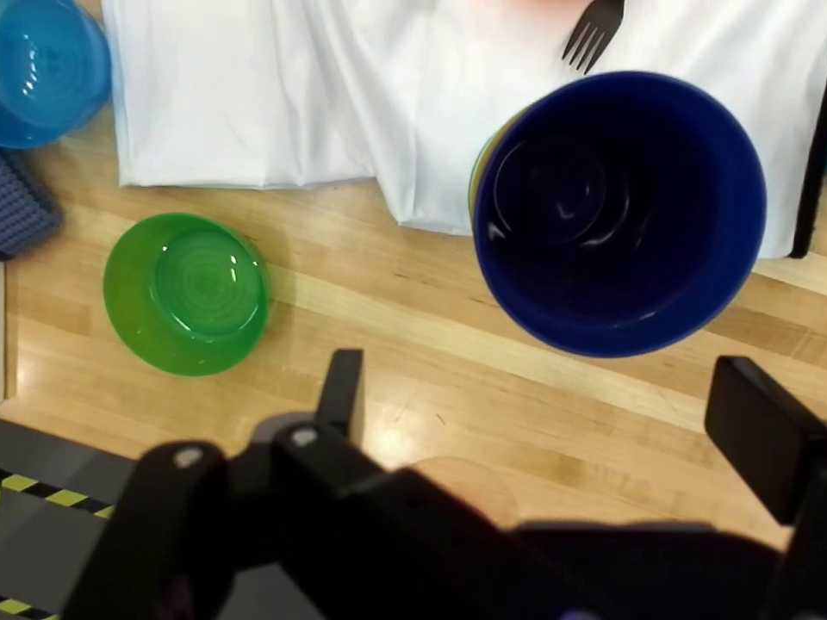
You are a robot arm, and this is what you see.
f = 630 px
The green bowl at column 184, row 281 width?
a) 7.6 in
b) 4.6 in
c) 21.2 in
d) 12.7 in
b
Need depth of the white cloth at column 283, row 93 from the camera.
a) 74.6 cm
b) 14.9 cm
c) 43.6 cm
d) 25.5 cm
c
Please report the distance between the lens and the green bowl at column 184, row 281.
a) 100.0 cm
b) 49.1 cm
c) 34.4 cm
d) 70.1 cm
b
